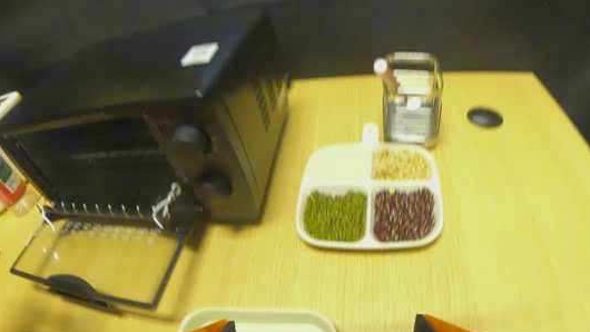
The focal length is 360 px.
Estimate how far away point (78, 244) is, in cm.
39.0
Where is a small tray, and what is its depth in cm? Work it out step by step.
Pixel: (341, 164)
Edge pixels: (301, 186), (440, 186)
Apparent size = 440 - 301 = 139 px
Physical size ≈ 15.6 cm
Depth = focal length × physical size / apparent size = 360 × 15.6 / 139 = 40.4 cm
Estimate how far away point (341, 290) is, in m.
0.315
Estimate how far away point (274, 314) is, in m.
0.298
